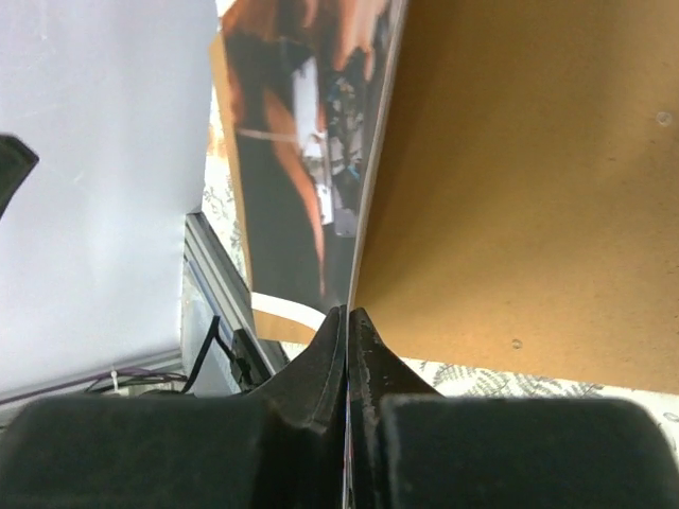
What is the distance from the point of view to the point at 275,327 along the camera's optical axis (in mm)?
425

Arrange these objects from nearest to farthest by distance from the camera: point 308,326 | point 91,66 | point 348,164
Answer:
point 348,164, point 308,326, point 91,66

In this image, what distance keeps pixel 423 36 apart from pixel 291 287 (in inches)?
8.62

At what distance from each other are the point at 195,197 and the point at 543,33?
53.4 centimetres

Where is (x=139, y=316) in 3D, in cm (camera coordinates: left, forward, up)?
(31.0, 71.7, -9.7)

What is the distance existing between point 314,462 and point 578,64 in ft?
0.59

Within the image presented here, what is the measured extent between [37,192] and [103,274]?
0.15 metres

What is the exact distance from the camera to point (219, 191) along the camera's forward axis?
0.52 m

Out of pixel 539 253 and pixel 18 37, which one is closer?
pixel 539 253

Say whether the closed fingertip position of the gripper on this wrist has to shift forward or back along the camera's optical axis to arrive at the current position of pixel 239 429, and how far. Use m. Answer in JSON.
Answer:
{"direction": "back", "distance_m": 0.117}

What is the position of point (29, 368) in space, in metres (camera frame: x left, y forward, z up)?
(0.449, 0.668, -0.165)

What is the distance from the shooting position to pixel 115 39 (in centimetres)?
47.0

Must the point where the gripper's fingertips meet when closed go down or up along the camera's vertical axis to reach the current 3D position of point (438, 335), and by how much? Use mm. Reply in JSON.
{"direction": "down", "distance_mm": 25}

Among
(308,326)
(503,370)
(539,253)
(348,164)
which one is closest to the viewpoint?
(539,253)

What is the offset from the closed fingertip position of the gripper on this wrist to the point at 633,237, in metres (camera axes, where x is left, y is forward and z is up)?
(-0.103, 0.013, 0.026)

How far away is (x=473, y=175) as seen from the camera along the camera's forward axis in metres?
0.22

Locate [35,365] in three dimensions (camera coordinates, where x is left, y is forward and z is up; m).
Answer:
(0.442, 0.670, -0.161)

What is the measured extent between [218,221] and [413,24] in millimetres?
361

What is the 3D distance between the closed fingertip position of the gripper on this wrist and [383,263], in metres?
0.14

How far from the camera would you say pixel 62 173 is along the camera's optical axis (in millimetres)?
524

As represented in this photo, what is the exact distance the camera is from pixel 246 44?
36.4 centimetres

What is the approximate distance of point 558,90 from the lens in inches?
7.02

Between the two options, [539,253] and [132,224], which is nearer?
[539,253]

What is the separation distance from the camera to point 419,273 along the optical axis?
0.26m

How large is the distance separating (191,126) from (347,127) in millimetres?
346

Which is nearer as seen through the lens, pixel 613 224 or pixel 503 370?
pixel 613 224

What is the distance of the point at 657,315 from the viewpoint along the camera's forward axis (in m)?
0.16
